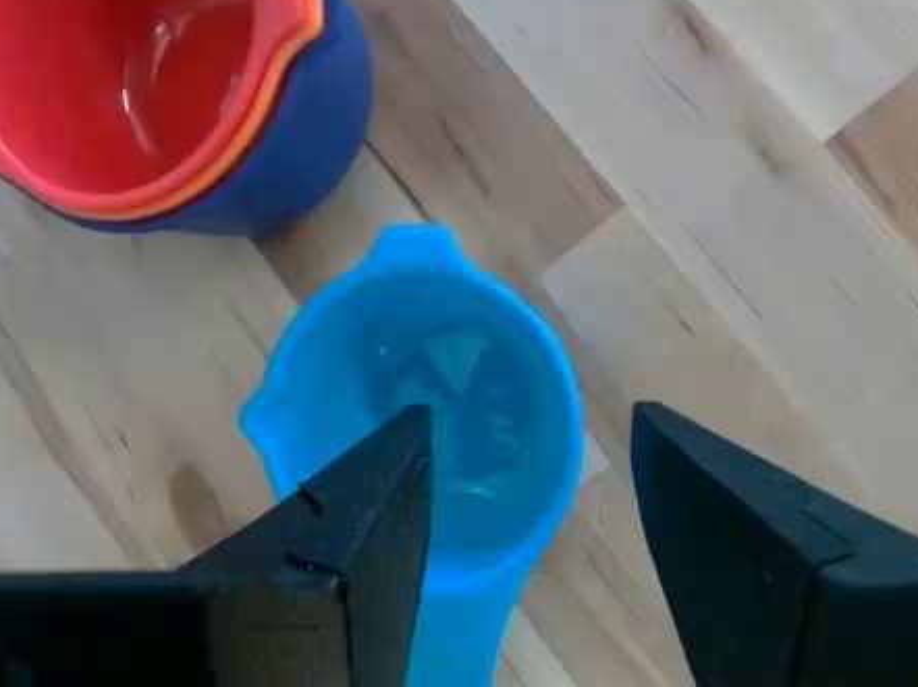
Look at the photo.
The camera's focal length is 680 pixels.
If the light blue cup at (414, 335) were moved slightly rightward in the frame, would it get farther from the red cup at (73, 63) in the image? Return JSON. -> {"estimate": "yes"}
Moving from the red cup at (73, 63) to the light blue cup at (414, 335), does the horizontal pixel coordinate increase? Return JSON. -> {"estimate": "yes"}
